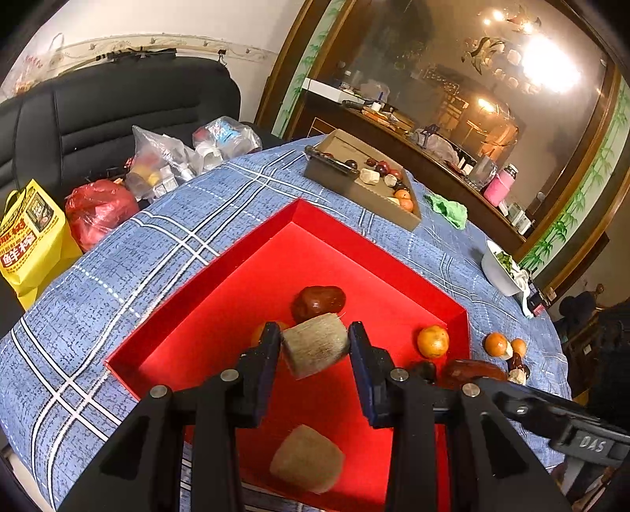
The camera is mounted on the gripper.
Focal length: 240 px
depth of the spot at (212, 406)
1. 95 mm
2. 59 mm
2. 59 mm
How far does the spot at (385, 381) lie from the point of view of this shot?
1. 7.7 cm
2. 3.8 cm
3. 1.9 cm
1. 7.7 cm
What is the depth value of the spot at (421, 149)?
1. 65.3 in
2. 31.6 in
2. 31.6 in
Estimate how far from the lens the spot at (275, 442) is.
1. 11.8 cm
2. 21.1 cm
1. 11.8 cm
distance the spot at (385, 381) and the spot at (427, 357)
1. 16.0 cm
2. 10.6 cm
1. 16.0 cm
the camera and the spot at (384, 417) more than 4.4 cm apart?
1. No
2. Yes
2. Yes
